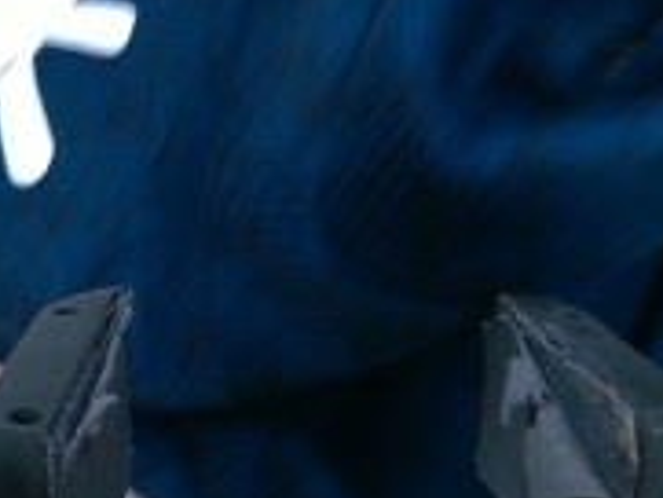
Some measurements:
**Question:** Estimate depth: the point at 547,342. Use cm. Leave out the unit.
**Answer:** 9.4

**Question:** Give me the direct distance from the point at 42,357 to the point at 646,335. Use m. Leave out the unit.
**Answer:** 0.136

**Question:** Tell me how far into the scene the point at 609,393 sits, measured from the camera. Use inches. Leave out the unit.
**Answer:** 3.2

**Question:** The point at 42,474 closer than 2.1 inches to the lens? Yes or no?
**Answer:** No

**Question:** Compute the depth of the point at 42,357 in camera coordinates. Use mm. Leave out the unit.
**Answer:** 84

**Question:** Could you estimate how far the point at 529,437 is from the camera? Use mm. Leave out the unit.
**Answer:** 92

